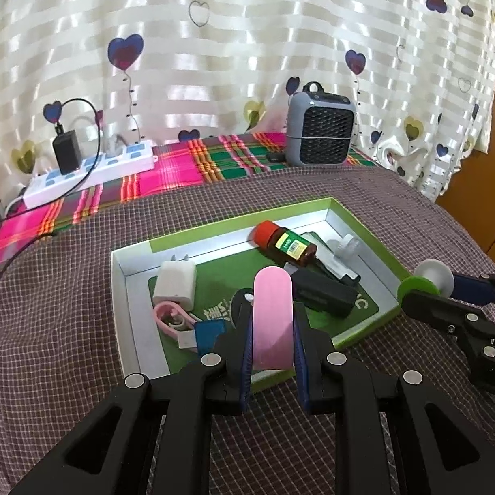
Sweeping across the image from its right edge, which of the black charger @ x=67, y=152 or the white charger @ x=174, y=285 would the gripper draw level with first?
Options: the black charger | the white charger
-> the white charger
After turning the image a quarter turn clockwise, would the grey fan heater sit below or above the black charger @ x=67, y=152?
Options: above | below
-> below
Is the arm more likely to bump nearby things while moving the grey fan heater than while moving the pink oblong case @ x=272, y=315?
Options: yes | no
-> yes
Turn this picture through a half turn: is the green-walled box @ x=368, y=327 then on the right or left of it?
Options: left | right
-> left
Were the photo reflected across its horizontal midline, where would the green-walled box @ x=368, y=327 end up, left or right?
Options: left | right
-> right
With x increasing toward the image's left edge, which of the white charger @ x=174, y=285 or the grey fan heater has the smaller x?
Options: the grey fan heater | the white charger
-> the grey fan heater
